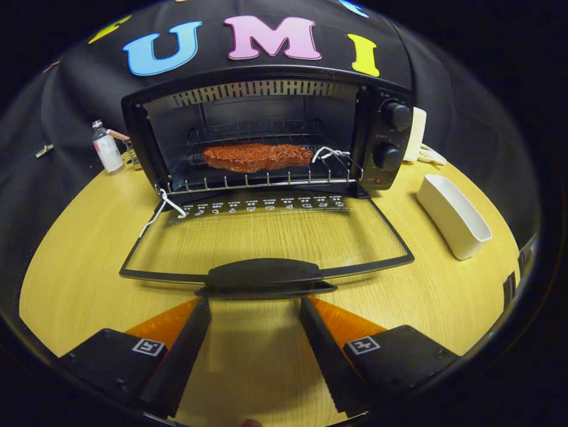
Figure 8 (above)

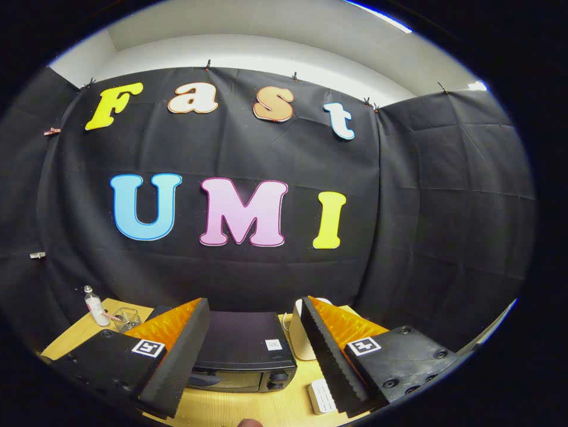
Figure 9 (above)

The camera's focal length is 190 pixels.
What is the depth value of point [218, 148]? 76.0 cm
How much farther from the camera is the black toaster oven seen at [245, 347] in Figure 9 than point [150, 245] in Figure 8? 9.8 cm
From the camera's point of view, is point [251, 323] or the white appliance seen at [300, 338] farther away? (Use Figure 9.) the white appliance seen at [300, 338]
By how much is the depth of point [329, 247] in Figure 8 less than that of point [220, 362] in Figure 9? 3.2 cm
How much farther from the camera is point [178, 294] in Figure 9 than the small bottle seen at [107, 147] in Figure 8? 35.8 cm
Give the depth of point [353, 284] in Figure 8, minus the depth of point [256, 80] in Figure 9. -65.9 cm
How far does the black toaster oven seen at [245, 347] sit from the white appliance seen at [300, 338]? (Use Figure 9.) 23.0 cm
